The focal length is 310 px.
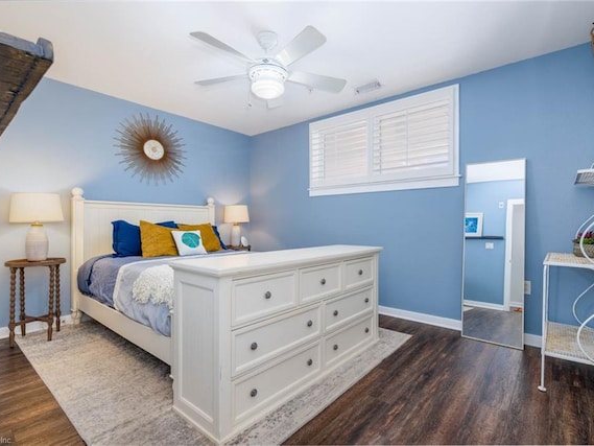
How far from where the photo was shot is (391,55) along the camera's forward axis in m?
2.67

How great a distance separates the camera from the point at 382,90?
335 cm

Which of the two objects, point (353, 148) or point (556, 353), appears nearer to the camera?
point (556, 353)

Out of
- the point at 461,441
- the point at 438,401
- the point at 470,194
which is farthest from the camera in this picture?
the point at 470,194

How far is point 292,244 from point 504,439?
335 centimetres

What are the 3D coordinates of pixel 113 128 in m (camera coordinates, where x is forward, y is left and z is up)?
(3.68, 2.12, 1.09)

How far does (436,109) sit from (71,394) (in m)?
3.84

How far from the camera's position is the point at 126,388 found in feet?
6.75

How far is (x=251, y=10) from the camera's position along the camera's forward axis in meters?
2.16

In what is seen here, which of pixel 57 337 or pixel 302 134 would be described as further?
pixel 302 134

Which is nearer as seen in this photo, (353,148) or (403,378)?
(403,378)

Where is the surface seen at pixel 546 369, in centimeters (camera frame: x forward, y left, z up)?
(220, -184, -108)

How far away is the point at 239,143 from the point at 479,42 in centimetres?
356

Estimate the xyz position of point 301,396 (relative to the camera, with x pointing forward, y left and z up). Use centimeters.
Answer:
(191, -3, -107)

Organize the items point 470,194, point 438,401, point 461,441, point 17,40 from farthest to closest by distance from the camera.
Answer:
point 470,194, point 438,401, point 461,441, point 17,40

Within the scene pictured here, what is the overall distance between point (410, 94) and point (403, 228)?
147 centimetres

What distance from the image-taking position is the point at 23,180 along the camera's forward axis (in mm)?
3140

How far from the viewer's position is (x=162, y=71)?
3038mm

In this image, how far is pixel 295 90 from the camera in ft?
11.1

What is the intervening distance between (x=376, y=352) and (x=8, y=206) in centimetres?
363

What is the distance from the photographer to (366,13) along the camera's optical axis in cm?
214

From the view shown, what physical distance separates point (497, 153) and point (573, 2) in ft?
3.84

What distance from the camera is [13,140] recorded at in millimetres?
3079
